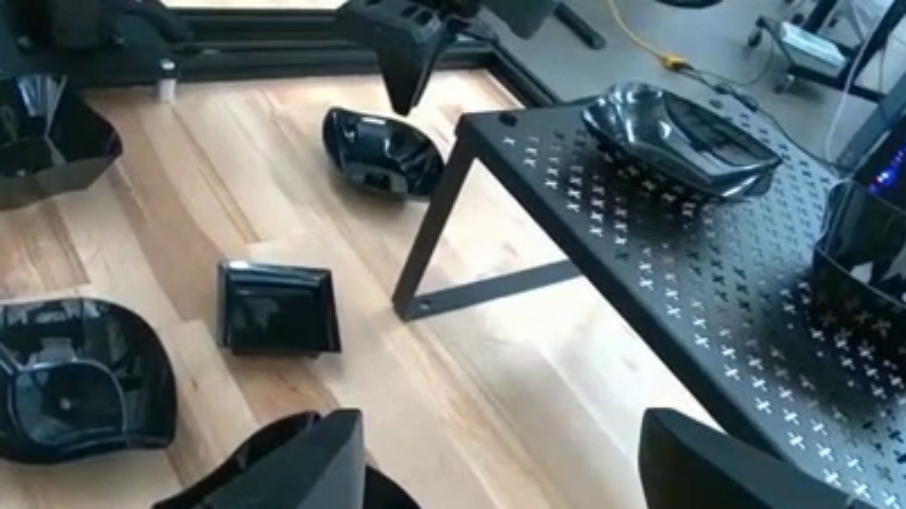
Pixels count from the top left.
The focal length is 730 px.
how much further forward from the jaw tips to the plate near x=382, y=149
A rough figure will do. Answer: About 17 in.
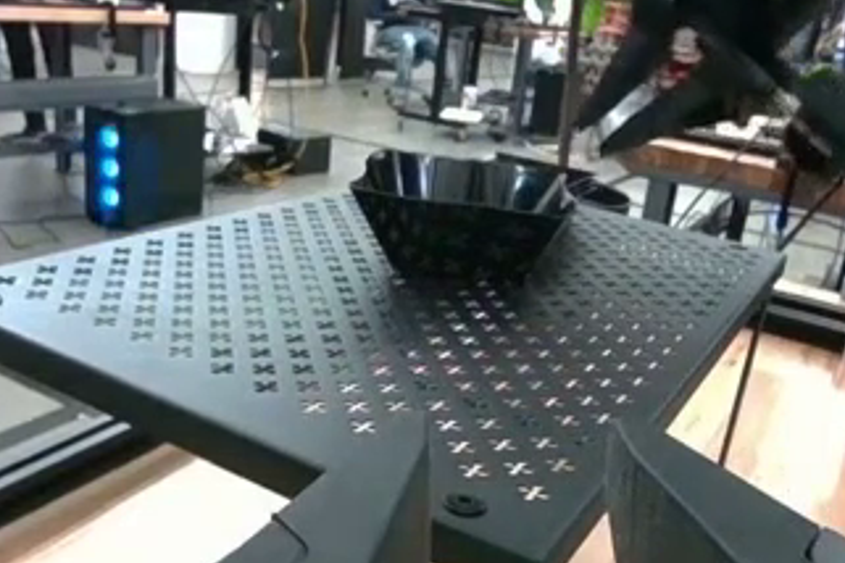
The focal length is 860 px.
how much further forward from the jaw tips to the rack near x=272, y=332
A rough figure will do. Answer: About 6 in.
